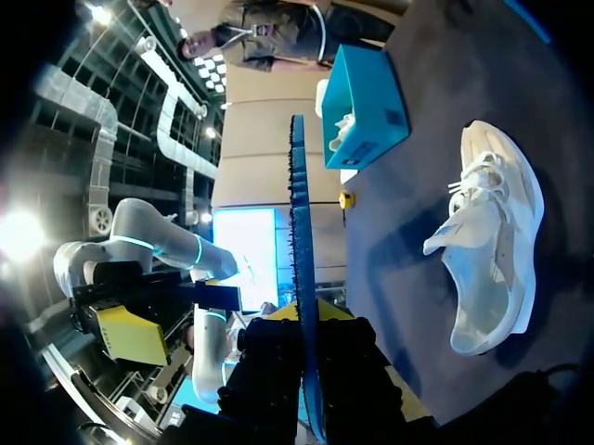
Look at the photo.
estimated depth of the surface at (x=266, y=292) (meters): 1.84
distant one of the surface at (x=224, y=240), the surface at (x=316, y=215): surface at (x=316, y=215)
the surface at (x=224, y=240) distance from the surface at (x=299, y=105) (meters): 1.87
